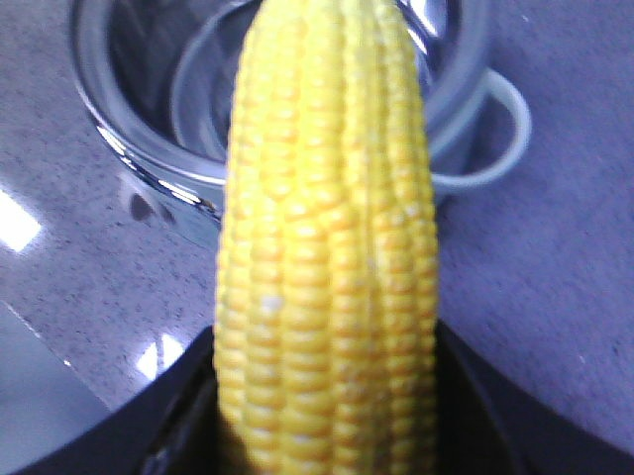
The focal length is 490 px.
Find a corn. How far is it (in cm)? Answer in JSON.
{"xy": [327, 291], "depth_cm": 8.3}
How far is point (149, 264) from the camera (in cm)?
36.9
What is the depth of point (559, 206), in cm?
35.3
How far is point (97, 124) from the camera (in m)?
0.260
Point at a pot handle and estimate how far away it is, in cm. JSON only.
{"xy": [502, 91], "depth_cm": 25.2}
